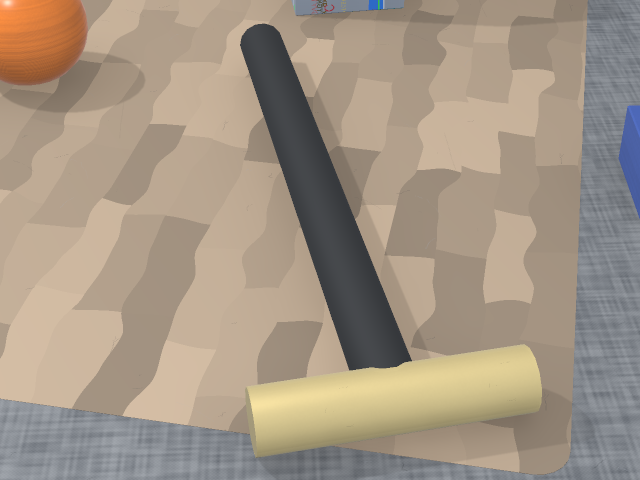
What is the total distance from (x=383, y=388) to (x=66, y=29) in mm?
314

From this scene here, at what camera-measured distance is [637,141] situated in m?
0.567

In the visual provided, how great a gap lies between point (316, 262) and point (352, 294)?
37mm

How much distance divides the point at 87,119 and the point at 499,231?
23.8cm

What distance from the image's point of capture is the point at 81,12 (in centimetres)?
65.6

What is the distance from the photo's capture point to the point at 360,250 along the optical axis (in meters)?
0.506

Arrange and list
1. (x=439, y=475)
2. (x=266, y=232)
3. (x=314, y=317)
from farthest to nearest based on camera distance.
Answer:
(x=266, y=232) > (x=314, y=317) > (x=439, y=475)

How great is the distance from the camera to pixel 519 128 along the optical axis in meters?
0.631

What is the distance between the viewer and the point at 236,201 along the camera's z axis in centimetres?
57.8

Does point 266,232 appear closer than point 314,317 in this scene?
No

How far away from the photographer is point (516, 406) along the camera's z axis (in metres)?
0.445

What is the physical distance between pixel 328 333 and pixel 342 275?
0.027 m

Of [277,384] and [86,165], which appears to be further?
[86,165]

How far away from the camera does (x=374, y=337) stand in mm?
458

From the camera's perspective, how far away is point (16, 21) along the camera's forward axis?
62.8 centimetres

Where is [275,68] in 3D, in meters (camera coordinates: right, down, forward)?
(-0.024, -0.093, 0.634)

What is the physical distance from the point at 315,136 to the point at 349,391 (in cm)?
18.3

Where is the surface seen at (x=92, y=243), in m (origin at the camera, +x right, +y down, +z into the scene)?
(-0.107, 0.002, 0.551)

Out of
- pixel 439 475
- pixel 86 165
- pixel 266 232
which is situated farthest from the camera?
pixel 86 165

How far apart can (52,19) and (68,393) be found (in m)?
0.249

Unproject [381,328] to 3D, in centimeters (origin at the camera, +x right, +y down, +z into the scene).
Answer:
(2.4, 3.5, 46.3)

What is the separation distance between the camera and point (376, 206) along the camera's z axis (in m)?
0.574

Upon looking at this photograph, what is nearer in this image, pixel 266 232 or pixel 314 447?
pixel 314 447
